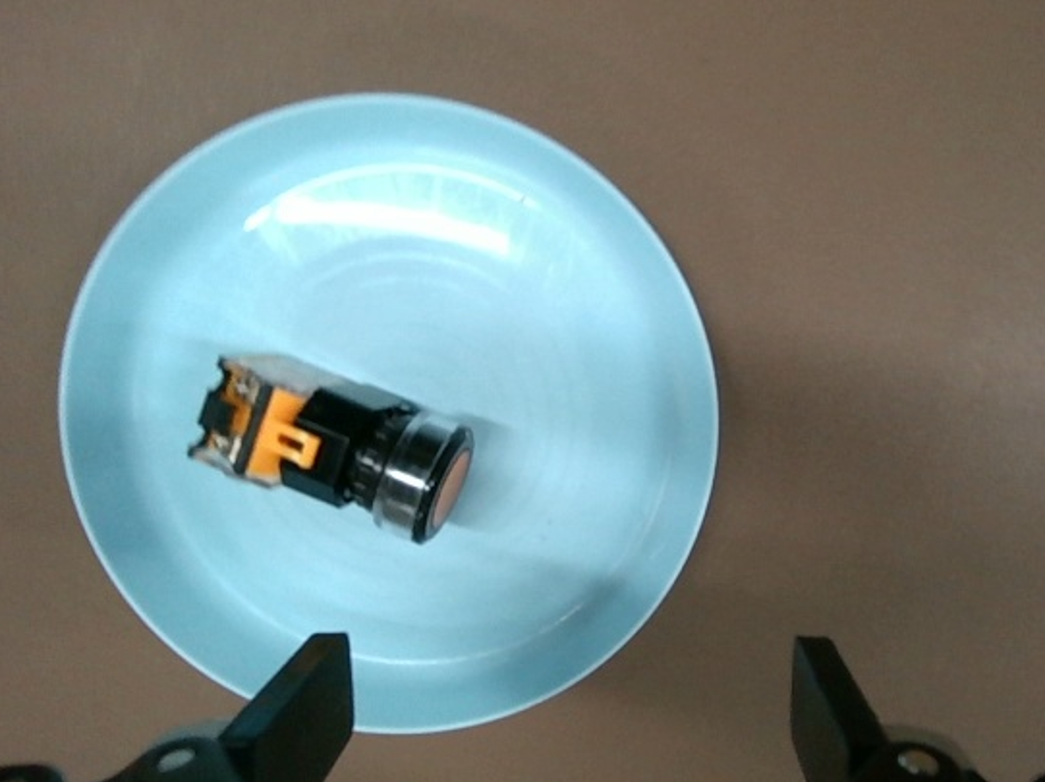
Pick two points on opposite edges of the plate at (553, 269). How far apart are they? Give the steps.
True span ≈ 18.9 cm
Edge pixels: (73, 317), (708, 505)
Span in pixels = √((708 − 73)² + (505 − 317)²) = 662 px
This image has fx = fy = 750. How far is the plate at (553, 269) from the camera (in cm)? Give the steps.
Distance from the camera = focal length × true span / span in pixels = 750 × 18.9 / 662 = 21.4 cm
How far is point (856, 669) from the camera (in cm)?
25.5
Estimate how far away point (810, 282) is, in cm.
23.8
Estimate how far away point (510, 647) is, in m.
0.238
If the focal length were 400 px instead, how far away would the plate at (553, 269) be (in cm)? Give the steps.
Distance from the camera = focal length × true span / span in pixels = 400 × 18.9 / 662 = 11.4 cm
